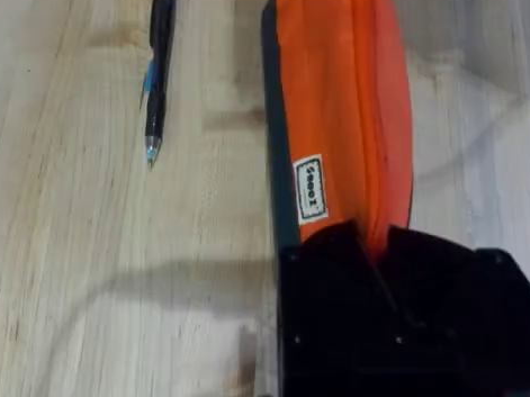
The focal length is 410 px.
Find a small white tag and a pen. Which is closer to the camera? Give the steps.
Small white tag: at (307, 167), depth ≈ 22.8 cm
Pen: at (167, 10), depth ≈ 30.3 cm
Compare the depths: 22.8 < 30.3
Answer: small white tag
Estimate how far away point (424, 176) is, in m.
0.28
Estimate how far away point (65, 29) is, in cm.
30.3
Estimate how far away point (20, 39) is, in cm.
30.0
